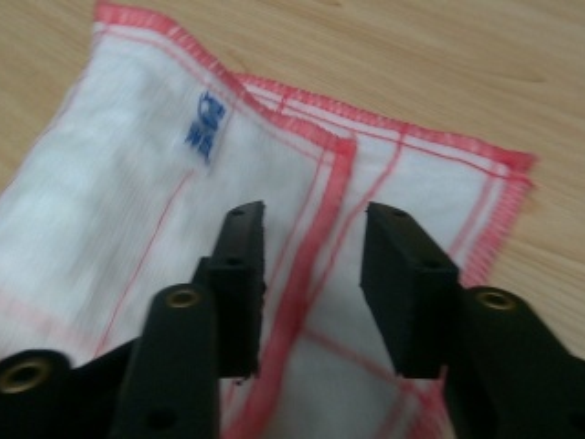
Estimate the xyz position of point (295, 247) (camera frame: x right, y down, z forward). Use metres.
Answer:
(0.001, 0.010, 0.134)

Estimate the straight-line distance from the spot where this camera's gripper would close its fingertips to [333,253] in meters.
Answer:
0.023

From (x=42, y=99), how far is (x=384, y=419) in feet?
0.591

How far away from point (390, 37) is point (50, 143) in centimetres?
15.2

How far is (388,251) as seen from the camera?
0.083m

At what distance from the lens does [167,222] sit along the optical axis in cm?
12.5

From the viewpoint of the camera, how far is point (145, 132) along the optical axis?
0.453 ft

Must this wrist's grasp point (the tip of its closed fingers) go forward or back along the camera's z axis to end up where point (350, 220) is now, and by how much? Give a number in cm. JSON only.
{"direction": "forward", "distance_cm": 2.7}

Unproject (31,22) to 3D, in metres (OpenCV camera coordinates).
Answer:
(-0.130, -0.098, 0.192)

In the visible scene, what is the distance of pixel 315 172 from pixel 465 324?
9.2 cm

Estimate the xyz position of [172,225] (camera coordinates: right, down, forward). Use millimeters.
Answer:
(-38, 2, 124)

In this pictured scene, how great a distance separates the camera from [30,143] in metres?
0.155

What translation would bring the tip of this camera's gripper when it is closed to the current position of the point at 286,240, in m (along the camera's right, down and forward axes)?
(-0.006, 0.001, 0.023)

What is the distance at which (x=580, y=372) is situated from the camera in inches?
2.13

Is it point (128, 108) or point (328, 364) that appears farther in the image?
point (128, 108)

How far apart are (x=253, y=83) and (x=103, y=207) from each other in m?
0.087

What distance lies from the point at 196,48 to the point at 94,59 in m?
0.043

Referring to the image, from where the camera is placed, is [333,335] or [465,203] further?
[465,203]

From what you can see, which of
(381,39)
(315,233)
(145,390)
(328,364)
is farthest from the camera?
(381,39)

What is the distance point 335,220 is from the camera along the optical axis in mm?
139

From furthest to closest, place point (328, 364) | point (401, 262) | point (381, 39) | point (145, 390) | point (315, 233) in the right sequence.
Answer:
point (381, 39) > point (315, 233) > point (328, 364) > point (401, 262) > point (145, 390)

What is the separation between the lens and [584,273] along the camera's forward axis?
0.131 metres

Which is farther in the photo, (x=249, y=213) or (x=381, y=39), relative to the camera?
(x=381, y=39)

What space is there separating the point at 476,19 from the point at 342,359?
0.565 ft

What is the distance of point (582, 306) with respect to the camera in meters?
0.126

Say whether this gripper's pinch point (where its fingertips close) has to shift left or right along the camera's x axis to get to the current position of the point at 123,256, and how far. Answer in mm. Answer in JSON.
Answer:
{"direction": "left", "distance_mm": 53}

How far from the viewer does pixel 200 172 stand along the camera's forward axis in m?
0.138
